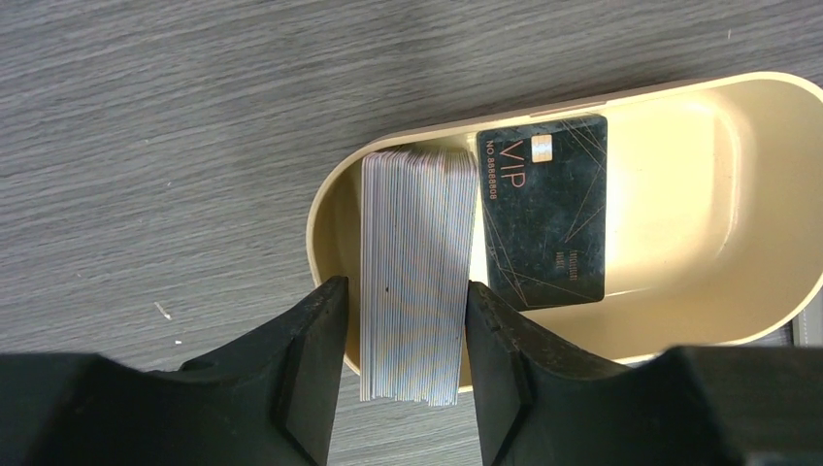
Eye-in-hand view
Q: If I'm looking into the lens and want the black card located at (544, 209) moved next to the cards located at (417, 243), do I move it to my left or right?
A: Right.
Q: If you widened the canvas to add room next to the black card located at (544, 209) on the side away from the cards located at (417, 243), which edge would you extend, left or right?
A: Right.
